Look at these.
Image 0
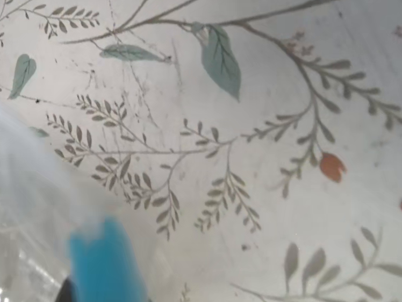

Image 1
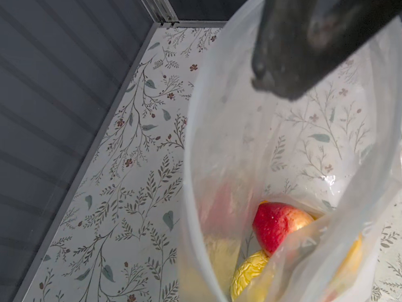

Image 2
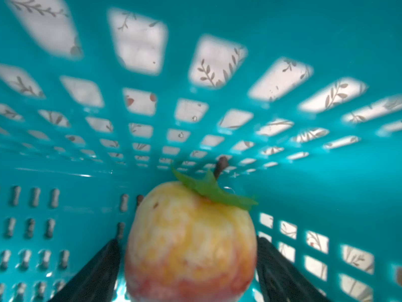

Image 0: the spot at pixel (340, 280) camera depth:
0.165 m
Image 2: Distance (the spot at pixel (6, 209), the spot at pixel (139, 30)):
0.126 m
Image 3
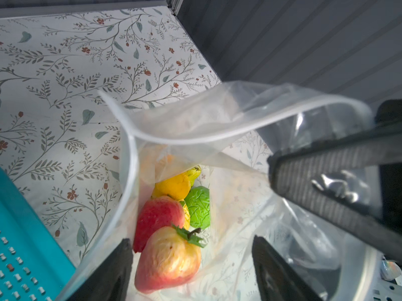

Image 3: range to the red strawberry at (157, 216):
0.205 m
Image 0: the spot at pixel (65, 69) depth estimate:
0.202 m
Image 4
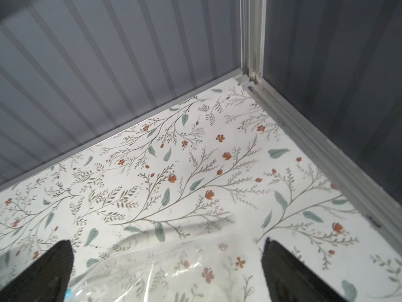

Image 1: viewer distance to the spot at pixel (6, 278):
0.527 m
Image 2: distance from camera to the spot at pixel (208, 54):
0.118 m
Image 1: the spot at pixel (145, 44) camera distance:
0.700 m
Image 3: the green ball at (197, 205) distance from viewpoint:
0.310 m
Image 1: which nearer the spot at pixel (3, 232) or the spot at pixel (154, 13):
The spot at pixel (3, 232)
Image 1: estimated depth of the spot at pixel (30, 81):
0.539 m
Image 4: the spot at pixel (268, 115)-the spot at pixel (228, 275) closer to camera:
The spot at pixel (228, 275)
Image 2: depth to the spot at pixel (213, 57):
0.119 m
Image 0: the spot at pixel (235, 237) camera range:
0.176 m
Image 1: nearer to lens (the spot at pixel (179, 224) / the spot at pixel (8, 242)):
The spot at pixel (179, 224)
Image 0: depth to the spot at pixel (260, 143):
0.170 m
